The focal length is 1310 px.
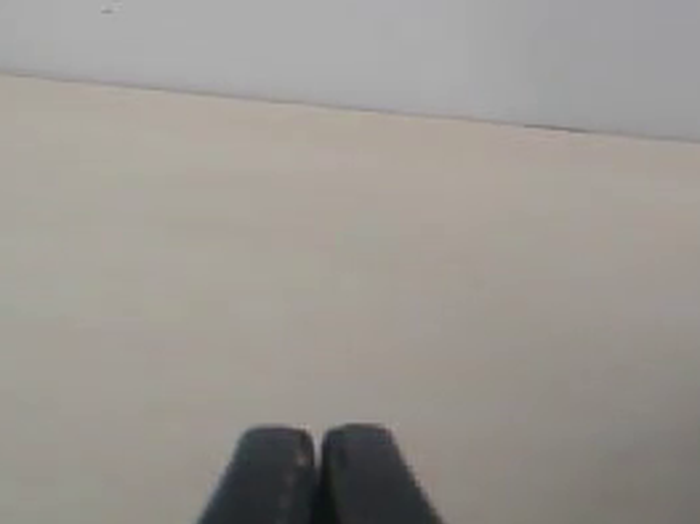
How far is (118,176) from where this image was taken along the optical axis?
0.64 metres

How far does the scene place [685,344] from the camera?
1.887 ft

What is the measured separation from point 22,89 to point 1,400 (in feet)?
0.85

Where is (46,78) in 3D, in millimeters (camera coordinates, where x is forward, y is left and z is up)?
(726, 170, 103)

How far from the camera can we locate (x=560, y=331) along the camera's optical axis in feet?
1.88

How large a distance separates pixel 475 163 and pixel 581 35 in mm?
90

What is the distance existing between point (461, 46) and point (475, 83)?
2.5 centimetres

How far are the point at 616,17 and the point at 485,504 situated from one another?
31.5 centimetres

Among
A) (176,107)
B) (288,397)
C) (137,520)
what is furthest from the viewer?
(176,107)

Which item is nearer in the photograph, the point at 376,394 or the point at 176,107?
the point at 376,394

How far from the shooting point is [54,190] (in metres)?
0.63

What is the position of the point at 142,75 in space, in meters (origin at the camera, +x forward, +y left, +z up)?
(0.724, 0.116, 0.104)

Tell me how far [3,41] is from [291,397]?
313 millimetres

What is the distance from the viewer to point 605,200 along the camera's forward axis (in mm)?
670

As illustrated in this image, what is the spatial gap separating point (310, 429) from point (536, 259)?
0.17m

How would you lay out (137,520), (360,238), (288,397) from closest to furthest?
1. (137,520)
2. (288,397)
3. (360,238)

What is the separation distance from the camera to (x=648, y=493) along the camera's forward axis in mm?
495

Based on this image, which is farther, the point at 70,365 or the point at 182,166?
the point at 182,166

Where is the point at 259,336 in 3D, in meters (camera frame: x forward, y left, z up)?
(0.547, 0.038, -0.031)

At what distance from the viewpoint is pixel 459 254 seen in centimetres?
61.6

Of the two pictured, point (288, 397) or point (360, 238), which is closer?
point (288, 397)

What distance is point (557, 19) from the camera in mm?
693

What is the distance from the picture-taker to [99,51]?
2.348 feet
